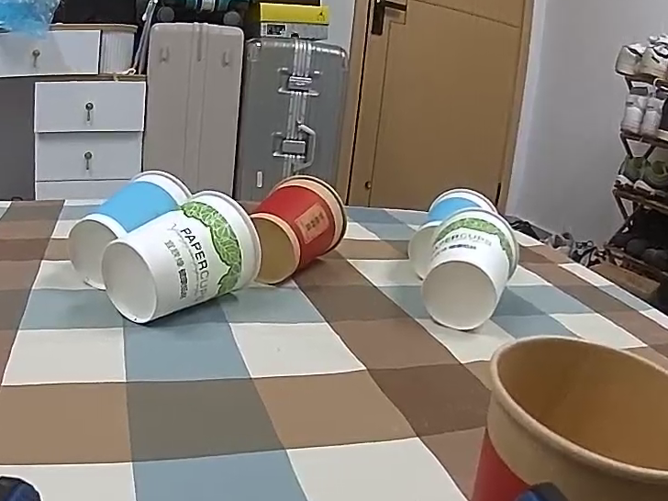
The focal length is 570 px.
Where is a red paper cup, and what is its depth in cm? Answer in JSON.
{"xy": [302, 217], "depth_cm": 42.8}
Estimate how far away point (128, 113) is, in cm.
165.4
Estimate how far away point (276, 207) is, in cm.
43.2
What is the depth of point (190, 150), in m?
1.76
